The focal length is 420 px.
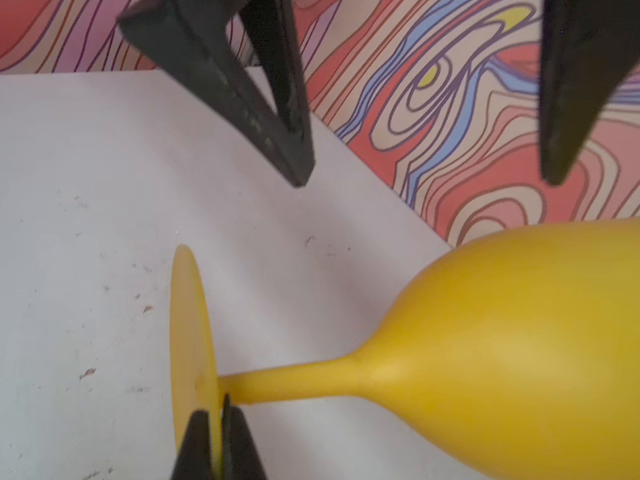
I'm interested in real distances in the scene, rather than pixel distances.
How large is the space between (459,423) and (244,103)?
98mm

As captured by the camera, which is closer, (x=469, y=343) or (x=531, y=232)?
(x=469, y=343)

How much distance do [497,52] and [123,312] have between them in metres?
0.52

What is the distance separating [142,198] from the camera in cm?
36.9

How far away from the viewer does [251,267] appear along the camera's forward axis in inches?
15.38

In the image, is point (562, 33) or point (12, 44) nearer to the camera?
point (562, 33)

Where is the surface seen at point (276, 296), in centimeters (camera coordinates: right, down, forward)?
(-4.3, 4.7, 38.6)

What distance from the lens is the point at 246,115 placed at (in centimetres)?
11.0

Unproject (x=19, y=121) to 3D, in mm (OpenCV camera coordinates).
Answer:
(-292, -108, 343)

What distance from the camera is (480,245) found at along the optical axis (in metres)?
0.15

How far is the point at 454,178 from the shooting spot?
0.62m

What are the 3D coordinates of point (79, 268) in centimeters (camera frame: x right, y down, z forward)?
(-18.6, 2.3, 29.2)

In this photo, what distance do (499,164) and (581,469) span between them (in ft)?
1.65

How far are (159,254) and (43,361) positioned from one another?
0.406 feet

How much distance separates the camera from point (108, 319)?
0.928ft

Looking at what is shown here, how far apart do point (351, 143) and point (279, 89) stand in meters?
0.56

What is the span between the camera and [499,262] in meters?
0.14

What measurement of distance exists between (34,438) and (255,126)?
0.741ft

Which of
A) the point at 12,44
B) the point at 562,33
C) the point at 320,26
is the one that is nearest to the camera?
the point at 562,33

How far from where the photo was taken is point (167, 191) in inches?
15.45

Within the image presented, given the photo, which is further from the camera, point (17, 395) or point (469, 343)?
point (17, 395)

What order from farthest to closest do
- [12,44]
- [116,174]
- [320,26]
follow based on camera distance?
[320,26] > [12,44] > [116,174]

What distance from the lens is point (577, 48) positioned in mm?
79
